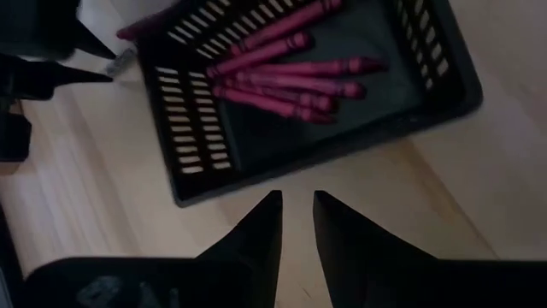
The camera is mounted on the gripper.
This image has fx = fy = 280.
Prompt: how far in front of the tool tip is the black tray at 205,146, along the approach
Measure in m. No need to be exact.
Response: 0.08 metres

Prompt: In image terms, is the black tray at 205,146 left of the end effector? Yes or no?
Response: yes

